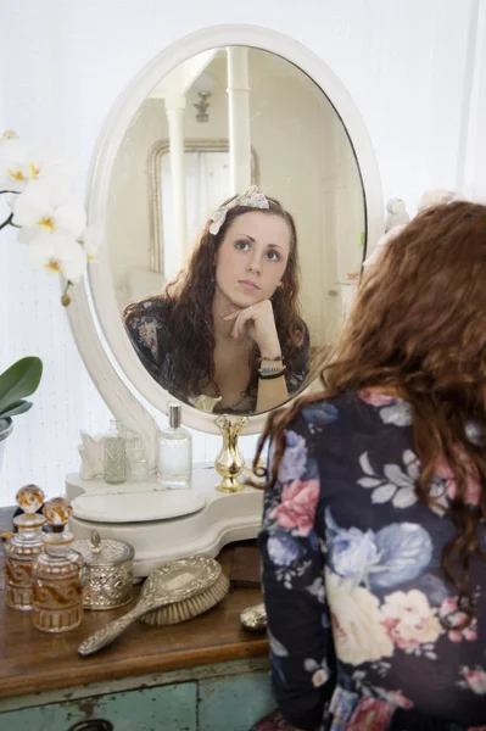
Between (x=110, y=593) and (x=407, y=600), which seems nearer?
(x=407, y=600)

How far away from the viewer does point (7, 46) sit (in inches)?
43.1

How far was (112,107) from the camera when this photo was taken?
3.65 feet

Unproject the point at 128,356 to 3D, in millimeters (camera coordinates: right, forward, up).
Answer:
(-180, 1163, 14)

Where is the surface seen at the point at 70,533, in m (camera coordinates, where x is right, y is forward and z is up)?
(-0.22, 0.94, -0.21)

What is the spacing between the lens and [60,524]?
92cm

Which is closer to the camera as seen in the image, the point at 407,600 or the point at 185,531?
the point at 407,600

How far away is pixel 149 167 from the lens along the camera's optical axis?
3.69 feet

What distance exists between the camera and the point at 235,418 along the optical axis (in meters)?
1.20

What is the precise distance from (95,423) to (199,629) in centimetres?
43

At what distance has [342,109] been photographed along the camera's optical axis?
1236 mm

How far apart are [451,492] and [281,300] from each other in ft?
1.99

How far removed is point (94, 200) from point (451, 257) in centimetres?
58

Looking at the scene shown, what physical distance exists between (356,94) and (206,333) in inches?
20.1

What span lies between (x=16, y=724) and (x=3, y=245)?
2.22 feet

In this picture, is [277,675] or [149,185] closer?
[277,675]

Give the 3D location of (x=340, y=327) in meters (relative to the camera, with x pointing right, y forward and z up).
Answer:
(0.17, 1.29, 0.07)

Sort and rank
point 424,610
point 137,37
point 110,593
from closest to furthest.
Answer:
point 424,610 → point 110,593 → point 137,37

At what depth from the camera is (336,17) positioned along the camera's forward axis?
1.28 metres

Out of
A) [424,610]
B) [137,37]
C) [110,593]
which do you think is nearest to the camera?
[424,610]

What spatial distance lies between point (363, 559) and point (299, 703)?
20 cm

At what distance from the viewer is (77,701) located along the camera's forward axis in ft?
2.79

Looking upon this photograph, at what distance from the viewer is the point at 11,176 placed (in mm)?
803
